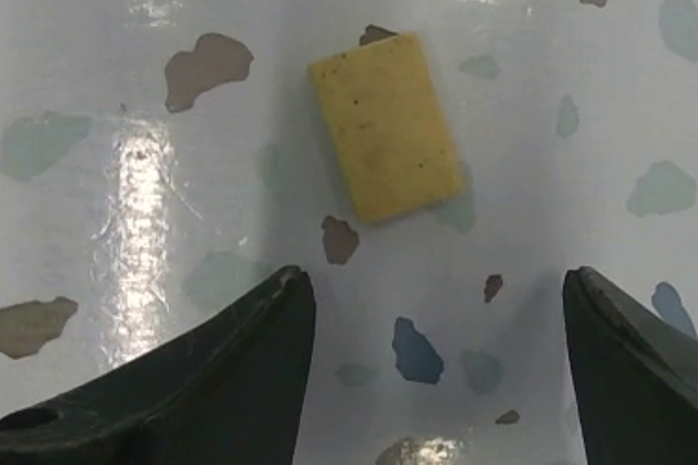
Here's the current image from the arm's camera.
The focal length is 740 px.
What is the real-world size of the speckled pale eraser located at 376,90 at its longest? 0.033 m
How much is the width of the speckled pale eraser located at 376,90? 0.022 m
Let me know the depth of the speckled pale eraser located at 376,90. 0.141 m
